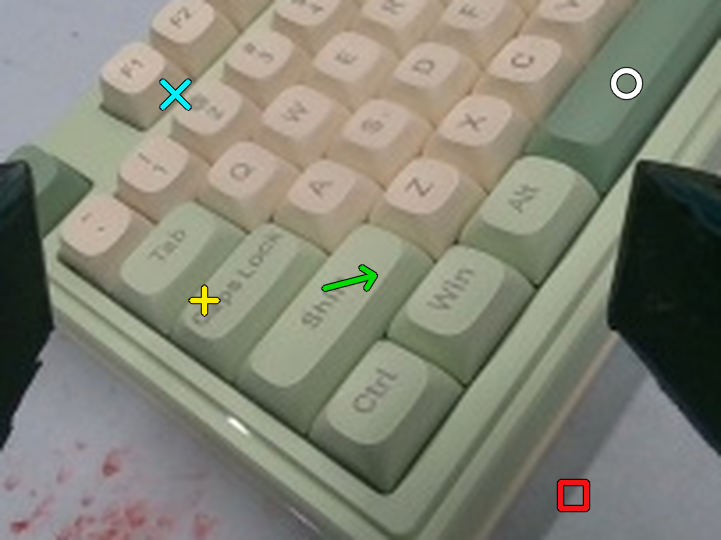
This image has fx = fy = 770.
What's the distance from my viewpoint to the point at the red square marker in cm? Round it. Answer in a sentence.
The depth is 14 centimetres.
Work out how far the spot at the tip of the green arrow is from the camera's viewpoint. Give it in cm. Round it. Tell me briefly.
14 centimetres or so.
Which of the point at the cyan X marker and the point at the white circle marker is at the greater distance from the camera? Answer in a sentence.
It's the point at the cyan X marker.
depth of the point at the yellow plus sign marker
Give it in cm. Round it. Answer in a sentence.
That's 15 centimetres.
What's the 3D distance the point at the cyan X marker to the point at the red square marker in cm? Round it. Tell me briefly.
Estimated: 13 centimetres.
